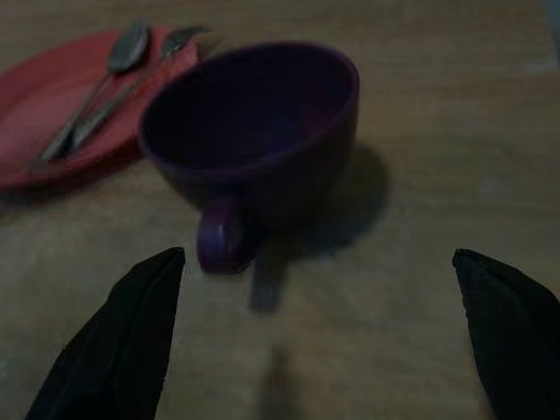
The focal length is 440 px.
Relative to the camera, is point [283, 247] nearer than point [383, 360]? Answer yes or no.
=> No
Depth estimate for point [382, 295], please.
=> 0.174 m
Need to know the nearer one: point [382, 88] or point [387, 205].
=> Point [387, 205]
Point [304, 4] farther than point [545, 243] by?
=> 0.246 m
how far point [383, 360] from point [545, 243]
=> 0.083 m
